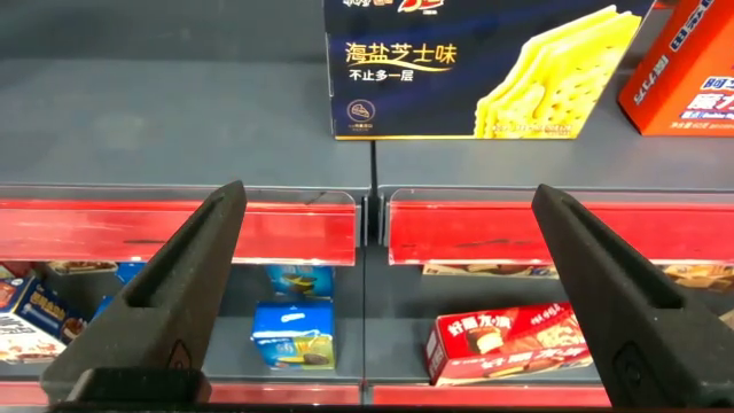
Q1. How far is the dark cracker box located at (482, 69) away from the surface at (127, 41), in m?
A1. 0.311 metres

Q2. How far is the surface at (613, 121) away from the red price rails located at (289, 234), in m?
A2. 0.227 metres

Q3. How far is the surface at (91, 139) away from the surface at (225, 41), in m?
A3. 0.143 metres

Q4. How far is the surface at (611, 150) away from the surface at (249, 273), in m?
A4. 0.542 metres

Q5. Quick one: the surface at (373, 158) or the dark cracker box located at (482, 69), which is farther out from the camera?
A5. The surface at (373, 158)

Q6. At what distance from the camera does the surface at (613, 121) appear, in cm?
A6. 25.1 centimetres

